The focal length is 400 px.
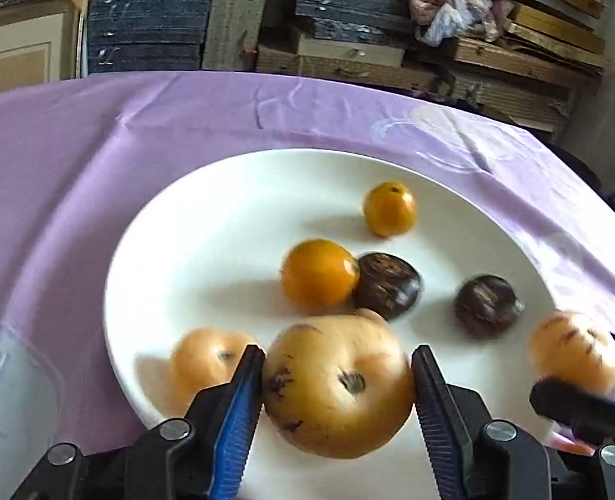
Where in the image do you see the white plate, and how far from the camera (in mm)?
[183,228], 231 mm

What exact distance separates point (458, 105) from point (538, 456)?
1364 mm

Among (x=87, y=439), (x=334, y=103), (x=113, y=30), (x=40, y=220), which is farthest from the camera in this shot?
(x=113, y=30)

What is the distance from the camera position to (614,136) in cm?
117.7

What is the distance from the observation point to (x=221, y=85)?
0.476m

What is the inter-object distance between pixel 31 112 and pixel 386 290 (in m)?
0.454

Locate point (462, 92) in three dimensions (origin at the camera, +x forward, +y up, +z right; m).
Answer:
(1.201, 0.541, 0.520)

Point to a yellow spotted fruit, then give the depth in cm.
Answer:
[337,385], 9.8 cm

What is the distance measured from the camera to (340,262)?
0.657ft

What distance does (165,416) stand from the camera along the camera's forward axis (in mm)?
133

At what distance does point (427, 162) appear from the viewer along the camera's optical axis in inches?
14.57

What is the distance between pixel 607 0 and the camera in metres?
1.002

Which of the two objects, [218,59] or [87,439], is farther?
[218,59]

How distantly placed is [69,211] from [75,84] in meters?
0.313

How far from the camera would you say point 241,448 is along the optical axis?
0.085 meters

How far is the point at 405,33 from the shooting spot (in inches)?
44.64

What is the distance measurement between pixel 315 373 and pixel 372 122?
0.409 m

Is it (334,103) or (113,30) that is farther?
(113,30)

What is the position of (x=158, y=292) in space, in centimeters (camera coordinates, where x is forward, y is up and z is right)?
(19.9, -2.2, -8.0)
